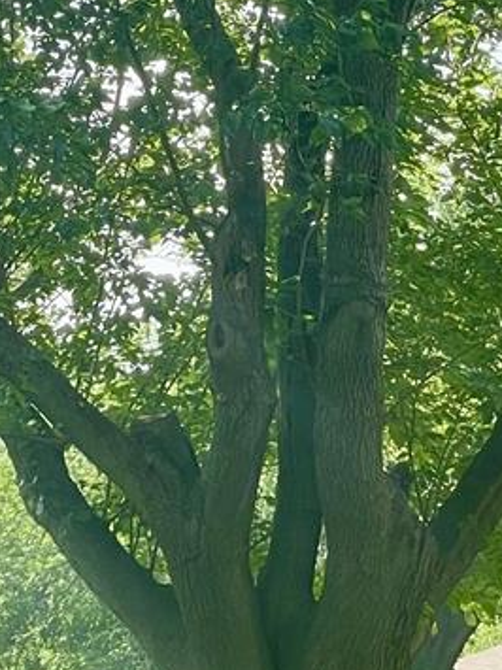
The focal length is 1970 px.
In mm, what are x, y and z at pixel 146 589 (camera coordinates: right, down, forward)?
(-843, 2055, 16001)

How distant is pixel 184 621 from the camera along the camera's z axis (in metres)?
15.5

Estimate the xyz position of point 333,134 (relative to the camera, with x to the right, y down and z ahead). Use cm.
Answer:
(53, -129, 1268)

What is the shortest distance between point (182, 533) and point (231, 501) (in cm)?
47

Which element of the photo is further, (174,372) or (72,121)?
(174,372)

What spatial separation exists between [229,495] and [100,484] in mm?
4008

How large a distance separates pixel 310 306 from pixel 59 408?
2540mm

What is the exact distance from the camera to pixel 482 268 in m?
16.5

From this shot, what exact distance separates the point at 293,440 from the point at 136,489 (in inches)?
68.7

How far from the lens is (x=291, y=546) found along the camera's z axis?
52.7 ft

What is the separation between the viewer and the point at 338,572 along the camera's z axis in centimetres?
1514

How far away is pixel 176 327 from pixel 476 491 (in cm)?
335

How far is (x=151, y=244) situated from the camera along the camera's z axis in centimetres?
1716

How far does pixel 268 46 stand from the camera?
1407 cm

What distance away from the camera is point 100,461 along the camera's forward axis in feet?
50.1

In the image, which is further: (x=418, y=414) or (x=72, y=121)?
(x=418, y=414)

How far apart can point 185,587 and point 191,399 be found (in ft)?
11.0

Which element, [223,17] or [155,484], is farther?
[223,17]

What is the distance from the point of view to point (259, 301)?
49.9 feet

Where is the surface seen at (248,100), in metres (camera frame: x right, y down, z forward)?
(-0.02, -1.58, 13.35)

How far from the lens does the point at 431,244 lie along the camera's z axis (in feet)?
55.5
